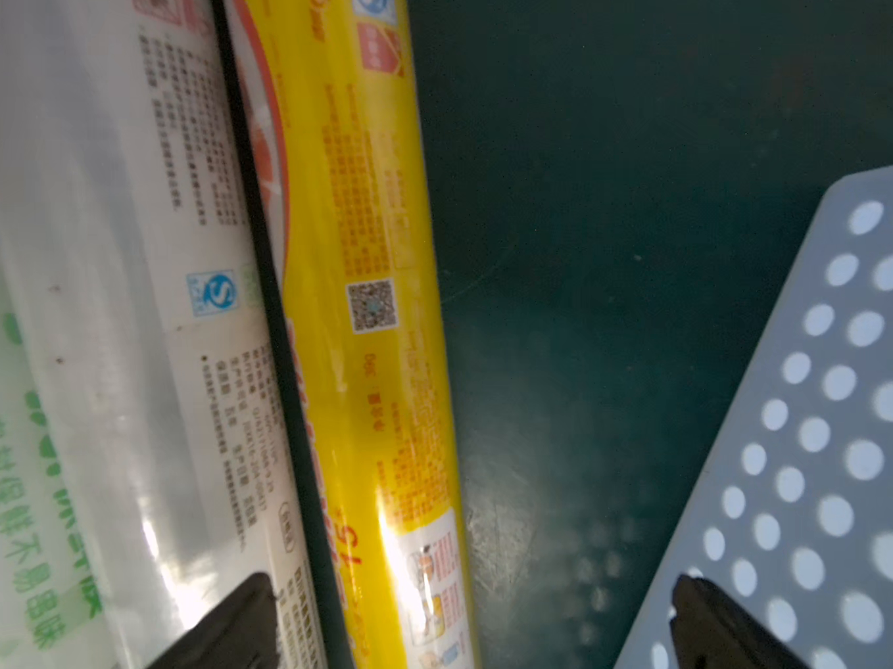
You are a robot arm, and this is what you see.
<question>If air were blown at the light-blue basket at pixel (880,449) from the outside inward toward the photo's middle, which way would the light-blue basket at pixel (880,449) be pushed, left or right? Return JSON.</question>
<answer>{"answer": "left"}</answer>
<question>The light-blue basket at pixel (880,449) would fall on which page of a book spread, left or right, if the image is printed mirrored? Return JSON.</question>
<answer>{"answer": "left"}</answer>
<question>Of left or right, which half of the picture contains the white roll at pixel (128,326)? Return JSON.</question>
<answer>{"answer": "left"}</answer>
